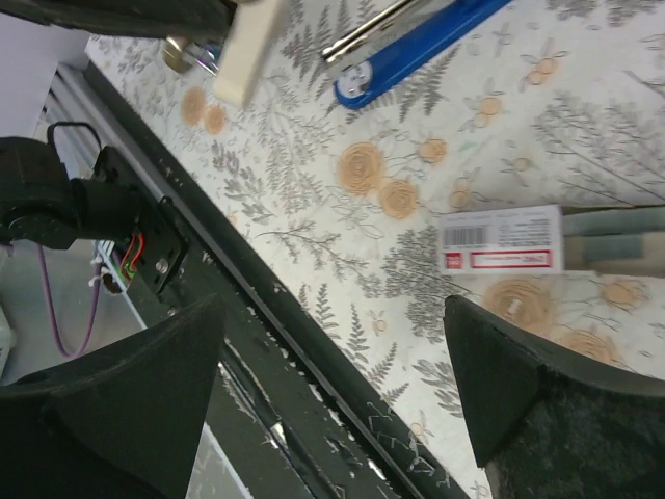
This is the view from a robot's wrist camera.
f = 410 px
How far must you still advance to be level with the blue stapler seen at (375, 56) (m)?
That'd be 0.213 meters.
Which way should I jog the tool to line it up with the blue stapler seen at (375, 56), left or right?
Right.
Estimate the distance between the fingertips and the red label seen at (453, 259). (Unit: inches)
Estimated at 4.8 inches.
